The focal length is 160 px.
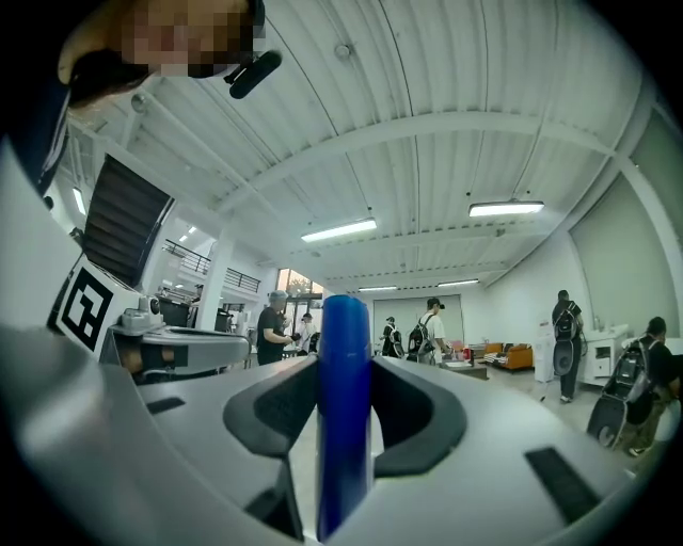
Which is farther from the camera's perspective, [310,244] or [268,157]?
[310,244]

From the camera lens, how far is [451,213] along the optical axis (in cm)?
220.8

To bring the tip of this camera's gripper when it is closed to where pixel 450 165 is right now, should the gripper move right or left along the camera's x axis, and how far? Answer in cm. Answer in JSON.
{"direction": "right", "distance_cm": 128.7}

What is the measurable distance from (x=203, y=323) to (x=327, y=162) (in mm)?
2686

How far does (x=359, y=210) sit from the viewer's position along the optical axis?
7.874ft

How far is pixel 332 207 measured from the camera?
2360 millimetres

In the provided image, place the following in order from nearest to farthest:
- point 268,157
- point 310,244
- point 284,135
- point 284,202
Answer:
point 284,135, point 268,157, point 284,202, point 310,244

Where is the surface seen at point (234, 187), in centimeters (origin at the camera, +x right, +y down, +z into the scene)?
(-156.4, -129.6, 190.5)

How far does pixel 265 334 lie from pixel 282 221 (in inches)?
76.65

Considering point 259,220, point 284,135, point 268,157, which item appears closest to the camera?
point 284,135

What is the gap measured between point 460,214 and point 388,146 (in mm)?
1681

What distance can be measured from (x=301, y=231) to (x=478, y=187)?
2982mm

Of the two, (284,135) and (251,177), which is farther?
(251,177)

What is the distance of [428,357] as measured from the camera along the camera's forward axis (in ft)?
6.160

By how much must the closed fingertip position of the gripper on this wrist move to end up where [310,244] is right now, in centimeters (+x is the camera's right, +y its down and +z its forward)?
(-69.6, -74.3, 332.2)

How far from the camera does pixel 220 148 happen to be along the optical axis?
133.2 cm

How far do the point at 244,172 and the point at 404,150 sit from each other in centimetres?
197.0

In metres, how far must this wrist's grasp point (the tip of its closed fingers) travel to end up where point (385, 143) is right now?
1.983

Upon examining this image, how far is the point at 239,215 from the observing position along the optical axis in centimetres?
250.9

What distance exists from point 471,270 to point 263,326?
5.094 metres

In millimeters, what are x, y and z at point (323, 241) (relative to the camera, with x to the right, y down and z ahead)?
(-386, -729, 3304)

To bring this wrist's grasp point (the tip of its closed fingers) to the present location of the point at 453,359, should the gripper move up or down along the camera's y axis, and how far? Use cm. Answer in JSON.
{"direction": "down", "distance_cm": 122.0}

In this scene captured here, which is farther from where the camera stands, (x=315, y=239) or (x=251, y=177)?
(x=315, y=239)

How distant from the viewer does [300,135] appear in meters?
1.339

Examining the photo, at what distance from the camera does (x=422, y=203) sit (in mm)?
2102

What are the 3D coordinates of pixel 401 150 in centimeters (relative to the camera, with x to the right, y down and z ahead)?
(64.3, -136.2, 143.1)

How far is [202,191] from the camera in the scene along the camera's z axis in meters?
1.877
